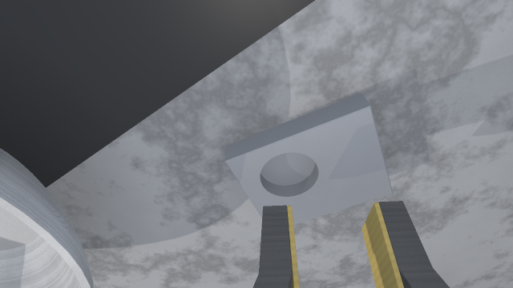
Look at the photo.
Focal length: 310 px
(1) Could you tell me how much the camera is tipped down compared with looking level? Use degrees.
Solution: approx. 54°
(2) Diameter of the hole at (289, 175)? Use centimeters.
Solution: approx. 3cm
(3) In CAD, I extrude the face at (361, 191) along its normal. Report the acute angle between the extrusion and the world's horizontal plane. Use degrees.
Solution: approx. 90°
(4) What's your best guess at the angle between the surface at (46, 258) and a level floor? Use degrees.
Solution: approx. 45°
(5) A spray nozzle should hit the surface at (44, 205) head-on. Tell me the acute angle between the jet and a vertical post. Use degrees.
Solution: approx. 58°
